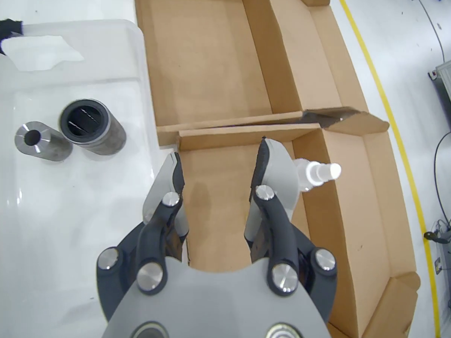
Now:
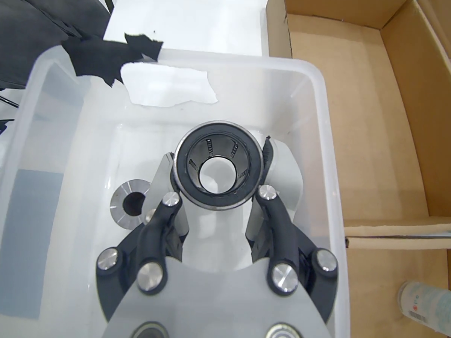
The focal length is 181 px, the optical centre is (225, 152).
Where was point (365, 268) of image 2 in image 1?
[227, 162]
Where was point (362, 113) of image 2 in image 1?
[220, 58]
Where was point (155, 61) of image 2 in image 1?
[22, 34]
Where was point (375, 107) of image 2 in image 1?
[232, 52]
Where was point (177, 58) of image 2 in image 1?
[36, 29]
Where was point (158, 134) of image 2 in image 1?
[51, 95]
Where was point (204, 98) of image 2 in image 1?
[73, 57]
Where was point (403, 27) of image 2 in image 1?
out of view
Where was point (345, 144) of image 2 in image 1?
[207, 82]
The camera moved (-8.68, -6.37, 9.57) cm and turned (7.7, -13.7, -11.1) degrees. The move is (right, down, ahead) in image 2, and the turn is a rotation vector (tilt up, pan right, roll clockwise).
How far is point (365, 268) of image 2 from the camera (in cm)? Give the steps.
Match in image 1: (227, 162)
Lens distortion: too large to triangulate
Depth: about 17.8 cm
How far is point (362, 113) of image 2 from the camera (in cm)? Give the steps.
Match in image 1: (220, 58)
Lens distortion: too large to triangulate
Depth: about 23.1 cm
